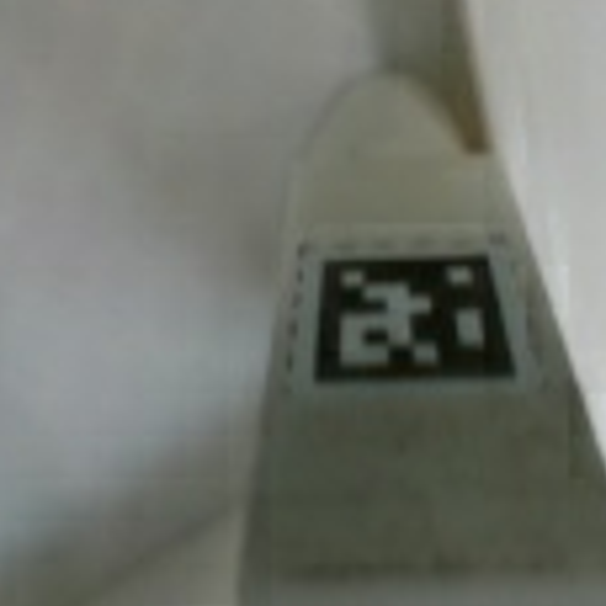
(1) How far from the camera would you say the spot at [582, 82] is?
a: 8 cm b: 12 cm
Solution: b: 12 cm
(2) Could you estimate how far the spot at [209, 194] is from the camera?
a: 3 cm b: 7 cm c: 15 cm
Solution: c: 15 cm
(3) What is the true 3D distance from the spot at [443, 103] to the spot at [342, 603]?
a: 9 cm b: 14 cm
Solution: a: 9 cm
